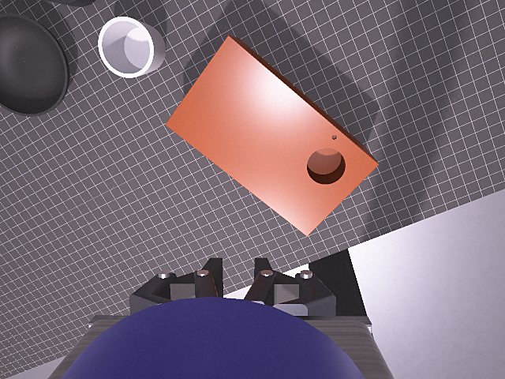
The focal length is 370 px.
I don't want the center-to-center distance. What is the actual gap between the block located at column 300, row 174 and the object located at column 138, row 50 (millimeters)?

51 mm

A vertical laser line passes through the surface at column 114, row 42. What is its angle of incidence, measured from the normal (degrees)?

86°

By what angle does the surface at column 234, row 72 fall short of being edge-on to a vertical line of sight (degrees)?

90°

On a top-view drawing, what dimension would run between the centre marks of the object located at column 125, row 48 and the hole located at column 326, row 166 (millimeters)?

243 mm

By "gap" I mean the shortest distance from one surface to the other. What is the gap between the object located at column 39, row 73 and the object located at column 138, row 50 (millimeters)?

53 mm

